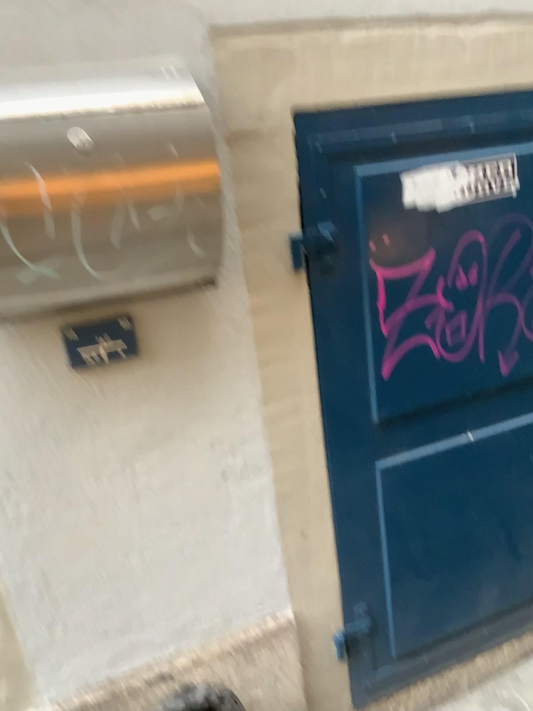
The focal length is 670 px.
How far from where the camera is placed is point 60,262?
3.07 ft

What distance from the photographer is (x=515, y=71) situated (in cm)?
126

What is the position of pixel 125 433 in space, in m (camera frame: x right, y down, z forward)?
(-0.24, 0.13, 1.14)

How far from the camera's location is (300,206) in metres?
1.15

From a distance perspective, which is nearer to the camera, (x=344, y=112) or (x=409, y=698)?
(x=344, y=112)

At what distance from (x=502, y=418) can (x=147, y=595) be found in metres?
0.83

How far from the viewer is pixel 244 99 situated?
1073mm

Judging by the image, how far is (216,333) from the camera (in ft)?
3.78

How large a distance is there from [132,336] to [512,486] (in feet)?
3.10

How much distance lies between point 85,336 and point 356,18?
0.69 m

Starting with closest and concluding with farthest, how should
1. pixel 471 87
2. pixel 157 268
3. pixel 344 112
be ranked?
pixel 157 268 → pixel 344 112 → pixel 471 87

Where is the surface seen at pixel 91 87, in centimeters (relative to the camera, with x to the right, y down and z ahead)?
(-25, -38, 96)

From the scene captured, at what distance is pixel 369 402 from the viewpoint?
1304mm

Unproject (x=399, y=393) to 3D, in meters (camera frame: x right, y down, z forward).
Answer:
(0.27, 0.07, 1.32)

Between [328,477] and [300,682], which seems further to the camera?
[300,682]

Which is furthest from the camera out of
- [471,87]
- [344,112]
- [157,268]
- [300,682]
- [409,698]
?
[409,698]

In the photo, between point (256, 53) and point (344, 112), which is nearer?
point (256, 53)

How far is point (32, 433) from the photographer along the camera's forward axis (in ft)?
3.52

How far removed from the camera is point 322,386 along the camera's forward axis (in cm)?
126

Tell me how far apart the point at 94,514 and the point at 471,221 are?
0.89m

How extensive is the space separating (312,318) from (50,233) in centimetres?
50

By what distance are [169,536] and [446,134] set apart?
35.3 inches

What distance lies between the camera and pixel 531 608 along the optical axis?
1.66 m
